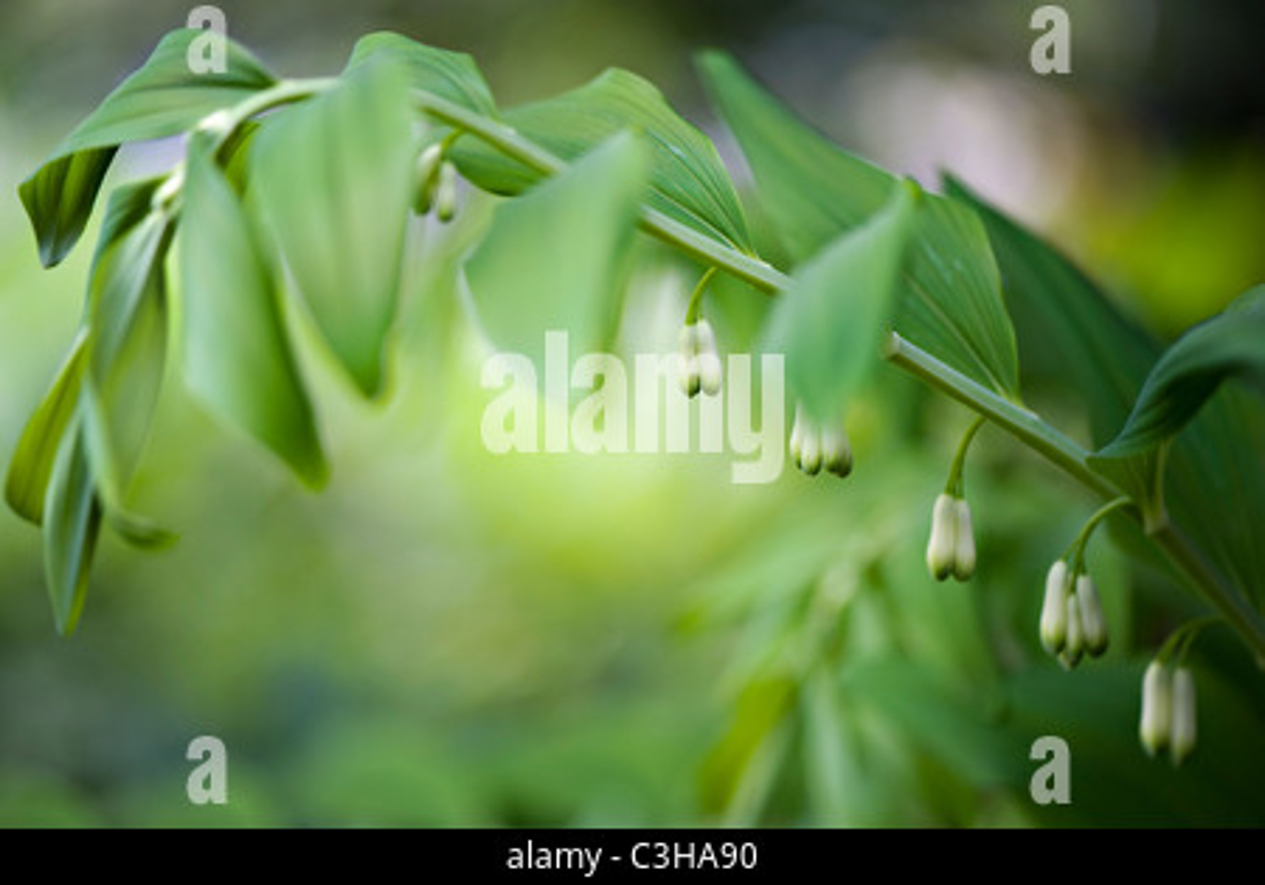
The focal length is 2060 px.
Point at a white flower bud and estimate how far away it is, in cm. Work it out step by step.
Location: (1156, 709)
Edge pixels: (1153, 754), (1156, 661)
Apparent size = sqrt((1156 - 1153)^2 + (754 - 661)^2) = 93 px
Real size: about 2.0 cm
Depth = focal length * real size / apparent size = 2060 * 2.0 / 93 = 44.3 cm
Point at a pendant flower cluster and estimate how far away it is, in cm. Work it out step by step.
Location: (954, 521)
Edge pixels: (943, 580), (976, 420)
Apparent size = sqrt((976 - 943)^2 + (580 - 420)^2) = 163 px
Real size: about 3.2 cm
Depth = focal length * real size / apparent size = 2060 * 3.2 / 163 = 40.4 cm
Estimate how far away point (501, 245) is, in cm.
32.3
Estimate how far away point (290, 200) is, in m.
0.328
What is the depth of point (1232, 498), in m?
0.458
